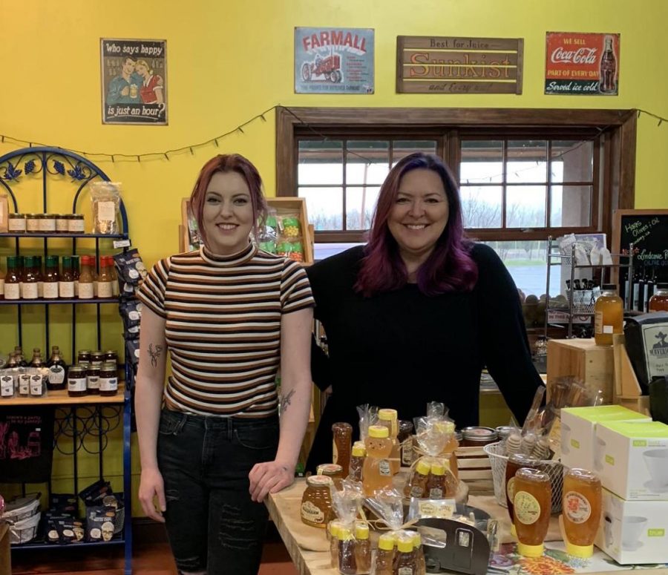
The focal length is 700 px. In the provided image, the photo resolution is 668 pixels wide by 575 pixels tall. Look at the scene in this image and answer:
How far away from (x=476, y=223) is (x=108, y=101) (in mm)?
1931

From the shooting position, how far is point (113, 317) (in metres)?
3.37

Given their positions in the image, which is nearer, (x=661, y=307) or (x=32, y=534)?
(x=661, y=307)

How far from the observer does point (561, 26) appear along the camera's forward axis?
3461mm

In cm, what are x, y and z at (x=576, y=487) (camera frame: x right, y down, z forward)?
(42, 35, 121)

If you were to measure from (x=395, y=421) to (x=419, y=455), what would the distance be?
82mm

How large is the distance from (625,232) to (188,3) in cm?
241

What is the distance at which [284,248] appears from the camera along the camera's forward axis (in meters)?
3.22

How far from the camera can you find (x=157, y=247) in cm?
335

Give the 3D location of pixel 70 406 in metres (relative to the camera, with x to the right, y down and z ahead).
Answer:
(-1.23, 0.56, 3.26)

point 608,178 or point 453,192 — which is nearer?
point 453,192

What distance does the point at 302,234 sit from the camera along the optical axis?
3.28m

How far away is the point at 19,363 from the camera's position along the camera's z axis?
10.2 ft

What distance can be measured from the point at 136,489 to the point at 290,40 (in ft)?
7.56

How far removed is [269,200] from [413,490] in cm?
206

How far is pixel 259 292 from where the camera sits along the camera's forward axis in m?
1.65

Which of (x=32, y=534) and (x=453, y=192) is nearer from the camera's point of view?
(x=453, y=192)

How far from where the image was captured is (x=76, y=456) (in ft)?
11.1

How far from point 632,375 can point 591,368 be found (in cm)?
12

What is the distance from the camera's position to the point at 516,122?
3482 millimetres

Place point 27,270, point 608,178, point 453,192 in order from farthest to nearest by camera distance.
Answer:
point 608,178 → point 27,270 → point 453,192

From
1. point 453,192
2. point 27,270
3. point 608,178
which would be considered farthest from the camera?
point 608,178

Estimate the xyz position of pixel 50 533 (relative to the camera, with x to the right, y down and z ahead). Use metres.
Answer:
(-1.26, 1.09, 3.09)
